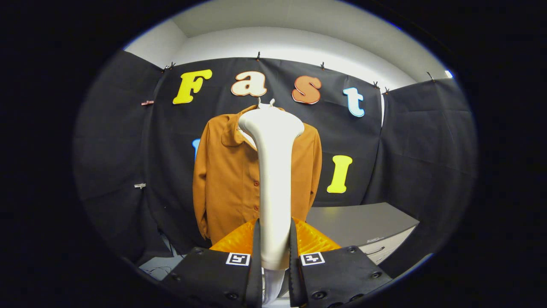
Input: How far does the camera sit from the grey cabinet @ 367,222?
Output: about 41.9 cm
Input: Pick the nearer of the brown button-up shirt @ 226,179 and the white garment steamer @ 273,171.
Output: the white garment steamer
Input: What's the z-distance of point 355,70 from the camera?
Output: about 82.9 cm
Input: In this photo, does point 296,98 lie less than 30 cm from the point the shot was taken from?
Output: no
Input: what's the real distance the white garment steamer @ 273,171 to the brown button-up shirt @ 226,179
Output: about 34.7 cm
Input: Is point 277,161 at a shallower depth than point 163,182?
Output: yes
